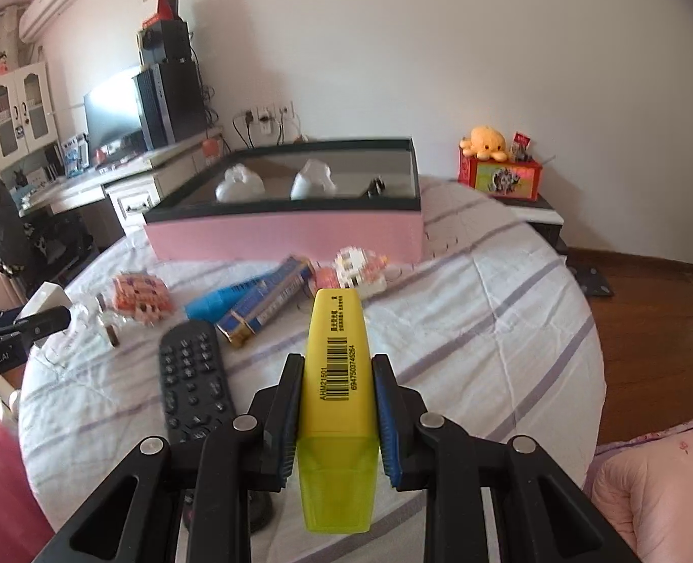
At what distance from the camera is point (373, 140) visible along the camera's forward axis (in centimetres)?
42.1

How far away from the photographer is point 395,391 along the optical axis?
9.0cm

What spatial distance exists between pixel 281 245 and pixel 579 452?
27.0 centimetres

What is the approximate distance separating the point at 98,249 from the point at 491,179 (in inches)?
108.41

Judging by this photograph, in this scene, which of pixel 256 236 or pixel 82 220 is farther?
pixel 82 220

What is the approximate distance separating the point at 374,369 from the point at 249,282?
15.8 cm

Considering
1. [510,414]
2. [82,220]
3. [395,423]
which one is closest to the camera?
[395,423]

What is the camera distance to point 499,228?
11.68 inches

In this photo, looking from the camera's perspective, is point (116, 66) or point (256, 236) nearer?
point (256, 236)

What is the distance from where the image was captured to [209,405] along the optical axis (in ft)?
0.485

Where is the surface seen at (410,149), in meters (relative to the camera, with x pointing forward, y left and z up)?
(0.405, -0.091, 0.185)

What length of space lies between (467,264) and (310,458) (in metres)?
0.213

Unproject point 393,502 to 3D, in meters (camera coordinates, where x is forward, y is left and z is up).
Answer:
(0.111, -0.022, -0.096)

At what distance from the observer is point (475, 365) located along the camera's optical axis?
0.168 m

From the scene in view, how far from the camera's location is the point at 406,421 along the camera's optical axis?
0.076 meters

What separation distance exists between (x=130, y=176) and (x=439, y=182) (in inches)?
44.36

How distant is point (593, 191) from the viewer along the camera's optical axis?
3.929 feet

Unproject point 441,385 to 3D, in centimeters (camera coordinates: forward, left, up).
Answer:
(16.0, -5.3, -5.7)

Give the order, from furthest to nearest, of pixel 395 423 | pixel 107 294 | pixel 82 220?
pixel 82 220 > pixel 107 294 > pixel 395 423

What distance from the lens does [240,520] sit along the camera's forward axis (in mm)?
44

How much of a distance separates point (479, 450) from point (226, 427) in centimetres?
6.6

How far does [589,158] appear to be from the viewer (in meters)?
1.109

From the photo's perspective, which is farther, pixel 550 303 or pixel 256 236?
pixel 256 236
